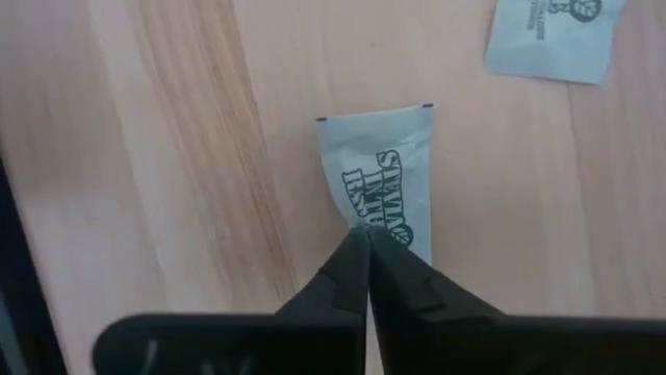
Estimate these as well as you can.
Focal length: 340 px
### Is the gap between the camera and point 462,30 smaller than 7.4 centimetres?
nope

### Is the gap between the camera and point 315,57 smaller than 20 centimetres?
yep

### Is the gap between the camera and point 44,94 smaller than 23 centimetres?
yep

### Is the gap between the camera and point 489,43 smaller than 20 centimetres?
yep

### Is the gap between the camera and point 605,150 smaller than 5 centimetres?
nope

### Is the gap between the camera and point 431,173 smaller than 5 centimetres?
nope

